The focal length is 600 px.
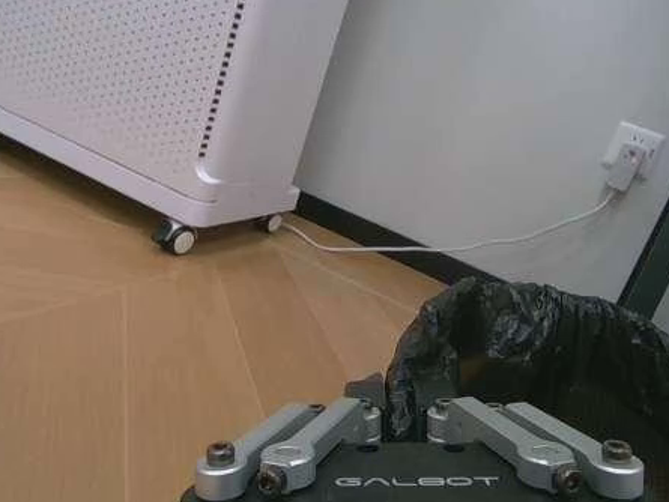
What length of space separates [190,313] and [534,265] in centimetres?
71.5

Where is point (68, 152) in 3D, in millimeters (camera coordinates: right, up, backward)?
(-450, 167, -1028)

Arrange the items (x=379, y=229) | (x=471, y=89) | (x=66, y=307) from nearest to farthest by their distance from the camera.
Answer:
1. (x=66, y=307)
2. (x=471, y=89)
3. (x=379, y=229)

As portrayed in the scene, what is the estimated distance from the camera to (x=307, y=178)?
4.540 feet

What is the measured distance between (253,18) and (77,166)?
1.339 ft

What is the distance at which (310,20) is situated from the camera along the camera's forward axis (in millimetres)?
978

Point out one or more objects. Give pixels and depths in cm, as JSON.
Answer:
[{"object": "wall socket", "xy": [632, 151], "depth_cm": 106.2}]

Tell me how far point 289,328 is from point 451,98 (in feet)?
2.080

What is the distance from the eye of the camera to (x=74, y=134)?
1019 mm

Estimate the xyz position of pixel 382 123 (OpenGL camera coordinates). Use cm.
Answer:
(10.6, 27.6, -128.7)

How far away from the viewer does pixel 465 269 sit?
1.238 metres

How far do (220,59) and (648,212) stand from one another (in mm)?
815

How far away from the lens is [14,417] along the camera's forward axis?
1.757 feet

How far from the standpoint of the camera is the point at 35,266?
79.7 centimetres

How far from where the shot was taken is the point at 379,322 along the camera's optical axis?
38.67 inches

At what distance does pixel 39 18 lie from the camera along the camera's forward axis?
3.314 ft

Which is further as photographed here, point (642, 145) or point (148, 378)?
point (642, 145)

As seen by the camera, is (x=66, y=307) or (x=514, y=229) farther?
(x=514, y=229)
